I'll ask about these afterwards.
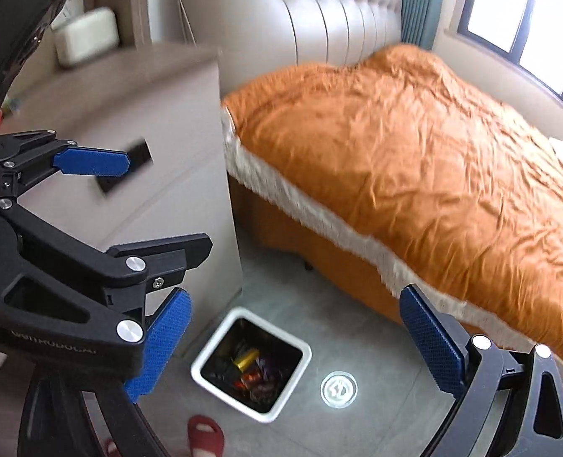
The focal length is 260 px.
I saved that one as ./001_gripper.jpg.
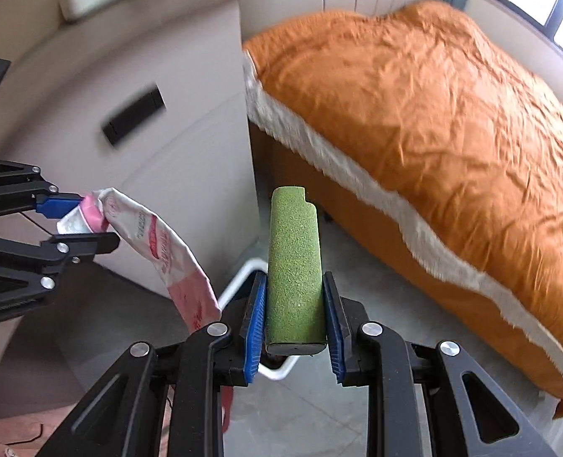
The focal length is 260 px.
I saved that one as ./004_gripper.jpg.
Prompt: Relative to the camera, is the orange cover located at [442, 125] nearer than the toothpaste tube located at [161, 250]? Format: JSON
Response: {"answer": false}

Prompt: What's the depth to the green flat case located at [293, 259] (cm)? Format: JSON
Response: {"answer_cm": 11.7}

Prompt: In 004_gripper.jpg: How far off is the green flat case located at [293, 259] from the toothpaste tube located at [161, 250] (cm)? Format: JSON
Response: {"answer_cm": 7.8}

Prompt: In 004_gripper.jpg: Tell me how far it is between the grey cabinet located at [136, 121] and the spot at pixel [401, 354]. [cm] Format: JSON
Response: {"answer_cm": 30.0}

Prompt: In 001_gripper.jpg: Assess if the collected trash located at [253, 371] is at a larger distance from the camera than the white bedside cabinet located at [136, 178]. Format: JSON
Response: {"answer": true}

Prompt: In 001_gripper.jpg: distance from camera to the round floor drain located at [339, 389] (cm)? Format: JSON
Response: {"answer_cm": 71.0}

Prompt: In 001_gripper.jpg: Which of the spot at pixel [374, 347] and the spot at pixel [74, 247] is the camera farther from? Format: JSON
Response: {"answer": "spot at pixel [374, 347]"}

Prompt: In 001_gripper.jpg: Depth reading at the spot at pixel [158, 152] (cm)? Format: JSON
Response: {"answer_cm": 29.2}

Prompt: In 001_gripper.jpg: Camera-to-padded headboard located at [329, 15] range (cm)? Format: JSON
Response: {"answer_cm": 67.9}

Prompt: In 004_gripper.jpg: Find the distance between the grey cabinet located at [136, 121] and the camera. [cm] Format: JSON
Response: {"answer_cm": 23.2}

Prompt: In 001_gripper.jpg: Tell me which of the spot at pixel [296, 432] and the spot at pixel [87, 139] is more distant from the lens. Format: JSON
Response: {"answer": "spot at pixel [296, 432]"}

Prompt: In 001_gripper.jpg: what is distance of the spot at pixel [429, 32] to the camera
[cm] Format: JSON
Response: {"answer_cm": 128.1}

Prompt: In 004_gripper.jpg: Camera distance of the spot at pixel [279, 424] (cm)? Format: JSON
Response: {"answer_cm": 65.4}

